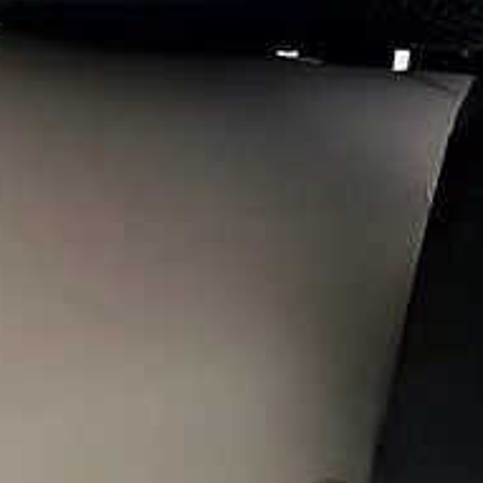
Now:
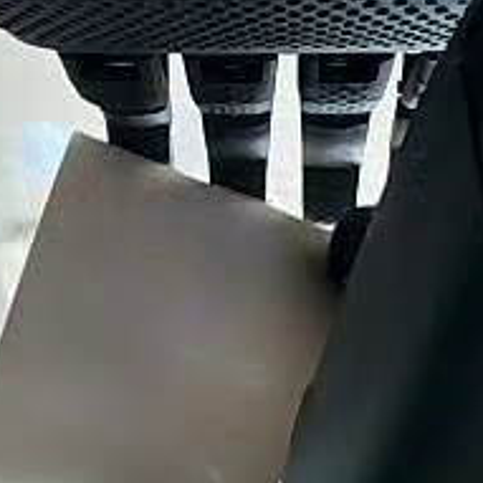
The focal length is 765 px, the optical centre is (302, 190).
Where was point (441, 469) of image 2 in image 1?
on the gripper
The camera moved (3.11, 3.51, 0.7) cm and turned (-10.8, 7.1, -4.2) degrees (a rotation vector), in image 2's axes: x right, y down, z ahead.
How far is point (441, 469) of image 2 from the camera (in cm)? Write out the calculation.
In image 1: it moves with the camera, so can't triangulate
Estimated depth ≈ 7.0 cm
